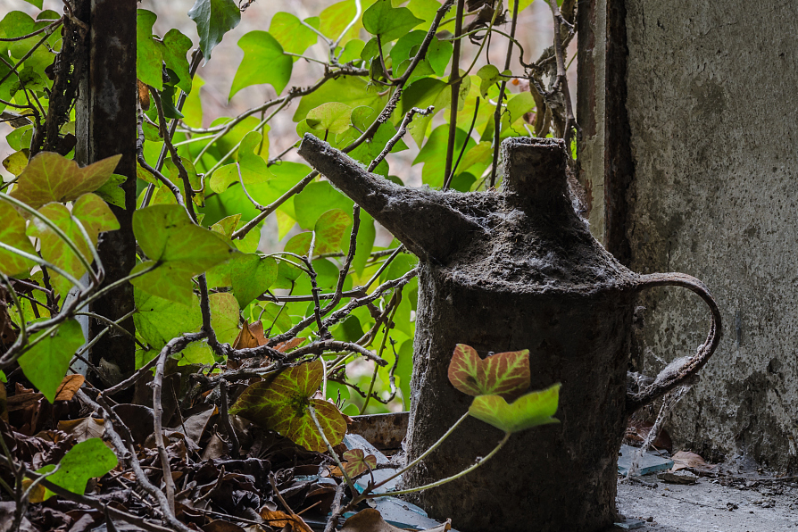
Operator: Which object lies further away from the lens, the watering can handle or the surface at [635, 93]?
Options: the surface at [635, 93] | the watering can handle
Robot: the surface at [635, 93]
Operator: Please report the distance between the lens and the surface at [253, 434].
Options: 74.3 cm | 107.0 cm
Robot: 74.3 cm
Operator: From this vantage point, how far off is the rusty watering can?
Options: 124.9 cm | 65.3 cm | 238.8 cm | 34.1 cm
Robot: 65.3 cm
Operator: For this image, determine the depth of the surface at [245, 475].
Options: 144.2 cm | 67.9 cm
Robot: 67.9 cm
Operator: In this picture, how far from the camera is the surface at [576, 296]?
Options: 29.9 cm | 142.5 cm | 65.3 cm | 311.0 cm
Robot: 65.3 cm
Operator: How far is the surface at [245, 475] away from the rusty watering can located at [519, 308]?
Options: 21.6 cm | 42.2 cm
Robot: 21.6 cm
